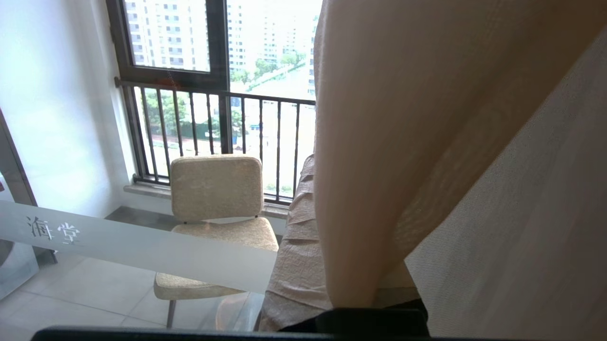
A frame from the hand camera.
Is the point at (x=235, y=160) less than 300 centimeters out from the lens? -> yes
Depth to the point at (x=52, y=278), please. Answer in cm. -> Maybe 178.8 centimeters.
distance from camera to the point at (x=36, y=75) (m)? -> Its depth is about 1.582 meters.
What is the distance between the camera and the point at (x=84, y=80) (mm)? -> Around 1845 millimeters.
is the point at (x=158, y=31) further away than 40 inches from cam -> yes
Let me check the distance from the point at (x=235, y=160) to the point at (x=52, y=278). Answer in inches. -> Somewhere around 51.6 inches.
